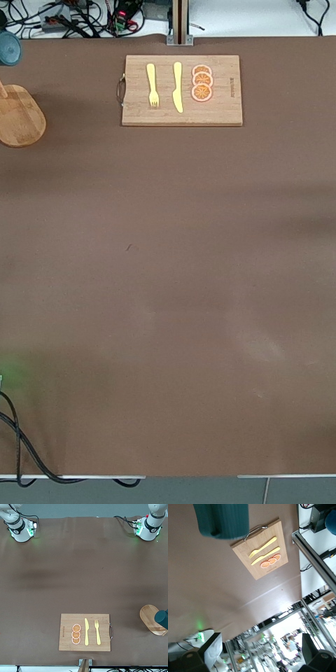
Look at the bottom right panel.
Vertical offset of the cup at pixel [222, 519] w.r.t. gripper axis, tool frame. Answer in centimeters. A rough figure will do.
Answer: 17 cm up
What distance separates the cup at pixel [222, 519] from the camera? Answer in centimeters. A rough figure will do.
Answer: 21 cm
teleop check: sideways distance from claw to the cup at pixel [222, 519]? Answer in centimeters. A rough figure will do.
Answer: 7 cm to the left
